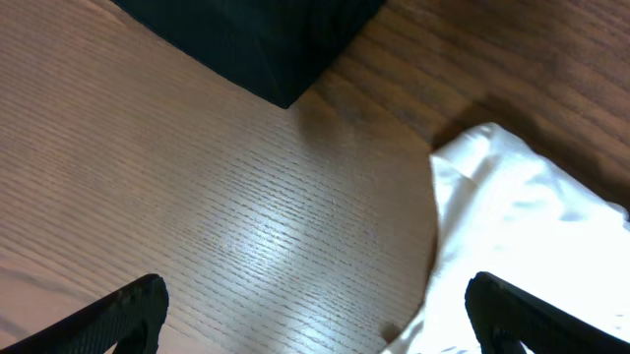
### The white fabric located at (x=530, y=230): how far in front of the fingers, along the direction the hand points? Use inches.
The white fabric is 3.2 inches ahead.

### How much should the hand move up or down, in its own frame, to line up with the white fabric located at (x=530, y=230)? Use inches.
Move 1.4 inches down.

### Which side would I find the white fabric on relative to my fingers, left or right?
My answer: right.

